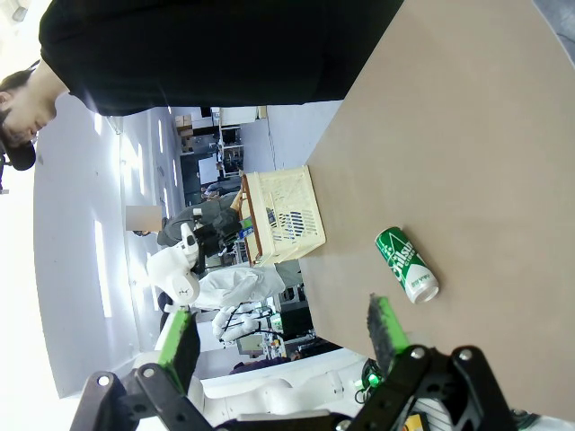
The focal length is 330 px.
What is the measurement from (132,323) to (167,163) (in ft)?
8.39

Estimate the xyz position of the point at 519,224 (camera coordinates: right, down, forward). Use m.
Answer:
(0.256, 0.004, 0.290)

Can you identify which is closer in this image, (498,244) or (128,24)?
(498,244)

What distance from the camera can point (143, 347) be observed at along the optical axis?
386.0 centimetres

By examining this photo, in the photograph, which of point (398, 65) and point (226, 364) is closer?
point (398, 65)

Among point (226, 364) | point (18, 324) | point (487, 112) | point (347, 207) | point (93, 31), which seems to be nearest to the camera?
point (487, 112)

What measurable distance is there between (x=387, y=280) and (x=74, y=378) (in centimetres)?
259.0

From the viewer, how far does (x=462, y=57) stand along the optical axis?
0.32m

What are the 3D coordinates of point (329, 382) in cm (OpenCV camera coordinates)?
(15.1, 57.6, 104.5)

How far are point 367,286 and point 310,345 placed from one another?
2.81 metres

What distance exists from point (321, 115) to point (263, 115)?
180.8 centimetres

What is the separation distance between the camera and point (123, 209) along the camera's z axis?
14.172 ft

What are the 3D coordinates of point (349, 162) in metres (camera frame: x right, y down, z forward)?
(0.141, -0.131, 0.705)

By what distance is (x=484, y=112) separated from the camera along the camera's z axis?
12.23 inches

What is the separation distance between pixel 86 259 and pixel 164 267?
2.54 meters

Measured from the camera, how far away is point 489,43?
270 millimetres

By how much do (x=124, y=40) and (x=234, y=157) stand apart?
4.74 meters

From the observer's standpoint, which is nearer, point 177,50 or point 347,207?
point 177,50

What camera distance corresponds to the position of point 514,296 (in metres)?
0.31

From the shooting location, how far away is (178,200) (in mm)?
4873

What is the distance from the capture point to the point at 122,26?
0.45 metres

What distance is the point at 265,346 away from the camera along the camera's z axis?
136.40 inches

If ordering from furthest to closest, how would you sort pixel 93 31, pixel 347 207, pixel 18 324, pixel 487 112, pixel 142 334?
pixel 142 334 → pixel 18 324 → pixel 347 207 → pixel 93 31 → pixel 487 112
